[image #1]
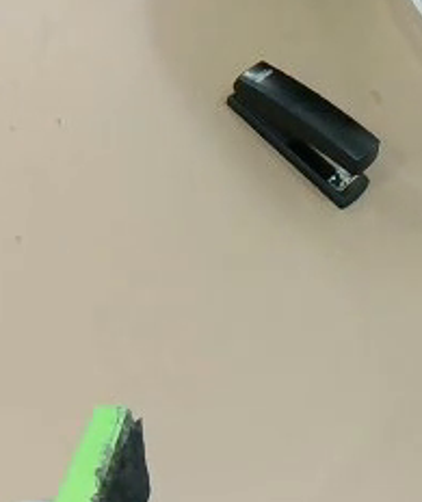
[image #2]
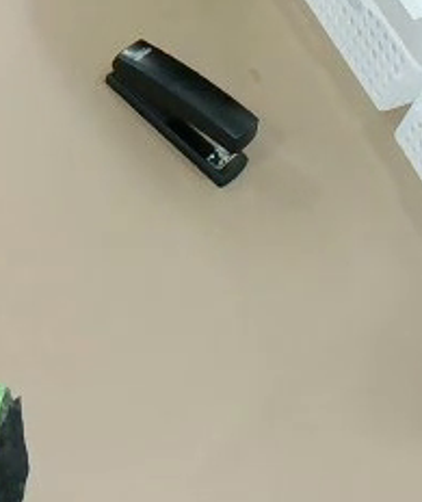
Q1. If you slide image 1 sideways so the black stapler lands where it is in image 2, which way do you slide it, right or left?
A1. Left

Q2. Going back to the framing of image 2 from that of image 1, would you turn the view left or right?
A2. Right

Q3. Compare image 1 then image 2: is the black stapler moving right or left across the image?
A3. Left

